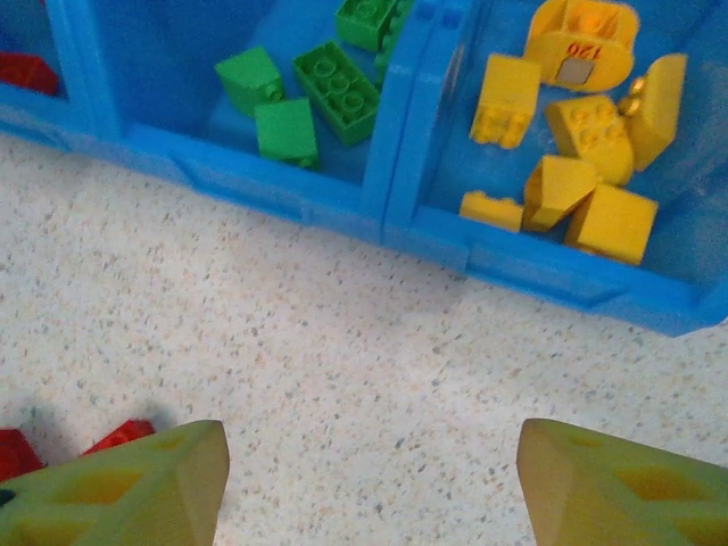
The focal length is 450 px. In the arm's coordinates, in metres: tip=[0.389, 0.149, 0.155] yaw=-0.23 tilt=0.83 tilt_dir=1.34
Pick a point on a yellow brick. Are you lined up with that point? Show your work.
Yellow brick: at (509, 93)
Going straight down, the gripper lands at: (372, 446)
Gap right in the picture ≈ 0.081 m
Gap up in the picture ≈ 0.188 m
Picture right, in the arm's axes = (cos(yaw), sin(yaw)) = (cos(-0.23), sin(-0.23)) = (0.974, -0.228)
Picture up, in the arm's axes = (-sin(yaw), cos(yaw)) = (0.228, 0.974)
Move = gap right × picture right + gap up × picture up = 0.081 × (0.974, -0.228) + 0.188 × (0.228, 0.974) = (0.122, 0.165) m
Target = tip + move = (0.389, 0.149) + (0.122, 0.165) = (0.511, 0.314) m
Length of the move = √(0.122² + 0.165²) = 0.205 m
Lined up (within 0.02 m)? 0.205 ≥ 0.02, so no
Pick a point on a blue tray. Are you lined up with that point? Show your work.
Blue tray: at (142, 105)
Going straight down, the gripper lands at: (372, 446)
Gap right in the picture ≈ -0.118 m
Gap up in the picture ≈ 0.169 m
Picture right, in the arm's axes = (cos(yaw), sin(yaw)) = (cos(-0.23), sin(-0.23)) = (0.974, -0.228)
Picture up, in the arm's axes = (-sin(yaw), cos(yaw)) = (0.228, 0.974)
Move = gap right × picture right + gap up × picture up = -0.118 × (0.974, -0.228) + 0.169 × (0.228, 0.974) = (-0.076, 0.192) m
Target = tip + move = (0.389, 0.149) + (-0.076, 0.192) = (0.313, 0.341) m
Length of the move = √((-0.076)² + 0.192²) = 0.206 m
Lined up (within 0.02 m)? 0.206 ≥ 0.02, so no
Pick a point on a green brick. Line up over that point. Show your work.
Green brick: at (337, 88)
Going straight down, the gripper lands at: (372, 446)
Gap right in the picture ≈ -0.018 m
Gap up in the picture ≈ 0.208 m
Picture right, in the arm's axes = (cos(yaw), sin(yaw)) = (cos(-0.23), sin(-0.23)) = (0.974, -0.228)
Picture up, in the arm's axes = (-sin(yaw), cos(yaw)) = (0.228, 0.974)
Move = gap right × picture right + gap up × picture up = -0.018 × (0.974, -0.228) + 0.208 × (0.228, 0.974) = (0.030, 0.207) m
Target = tip + move = (0.389, 0.149) + (0.030, 0.207) = (0.419, 0.356) m
Length of the move = √(0.030² + 0.207²) = 0.209 m
Lined up before the move (within 0.02 m)? 0.209 ≥ 0.02, so no
